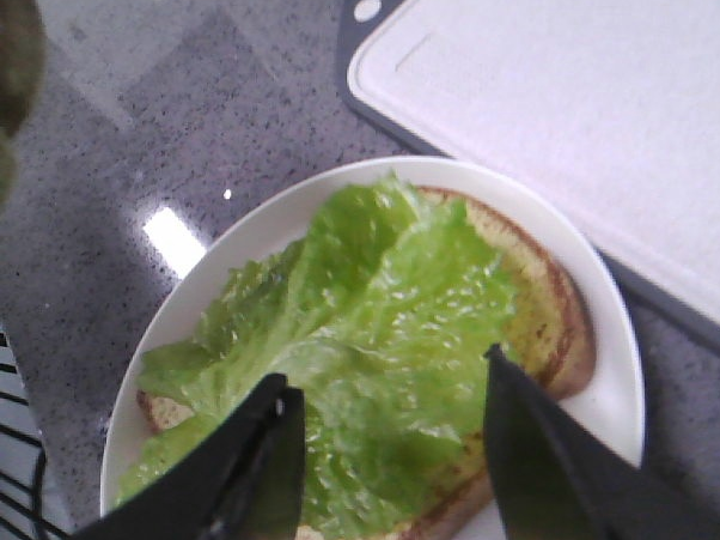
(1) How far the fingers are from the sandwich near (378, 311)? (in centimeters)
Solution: roughly 6.6cm
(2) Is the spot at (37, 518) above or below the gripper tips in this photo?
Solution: Below
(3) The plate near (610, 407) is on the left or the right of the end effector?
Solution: Right!
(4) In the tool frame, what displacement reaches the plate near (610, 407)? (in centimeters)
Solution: Right by 6.0cm, down by 2.6cm and forward by 3.9cm
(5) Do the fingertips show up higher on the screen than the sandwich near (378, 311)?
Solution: No
